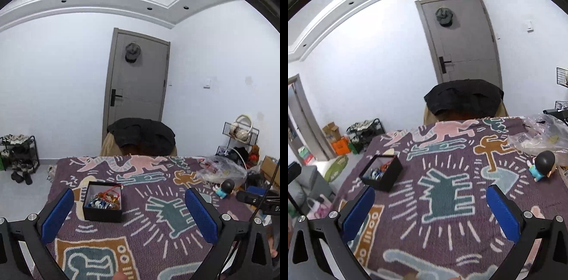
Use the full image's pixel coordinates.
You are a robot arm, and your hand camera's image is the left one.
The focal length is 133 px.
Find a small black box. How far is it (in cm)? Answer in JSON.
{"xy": [103, 213], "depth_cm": 31.2}
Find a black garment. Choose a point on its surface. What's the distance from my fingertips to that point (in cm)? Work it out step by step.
Where the fingertips would meet: pixel (128, 184), depth ≈ 13.1 cm
Black garment: pixel (142, 135), depth ≈ 89.9 cm
Ahead = object depth - fingertip depth = 89.9 - 13.1 = 76.8 cm
Right of the fingertips ≈ 9.7 cm
Down from the fingertips ≈ -12.8 cm
Total distance = √(ahead² + right² + down²) = √(76.8² + 9.7² + (-12.8)²) = 78.5 cm
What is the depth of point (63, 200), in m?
0.089
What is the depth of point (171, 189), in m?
0.501
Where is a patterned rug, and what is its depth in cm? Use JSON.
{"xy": [149, 241], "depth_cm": 28.1}
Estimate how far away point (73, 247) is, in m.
0.232
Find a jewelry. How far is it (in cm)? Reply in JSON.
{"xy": [104, 201], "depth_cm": 37.2}
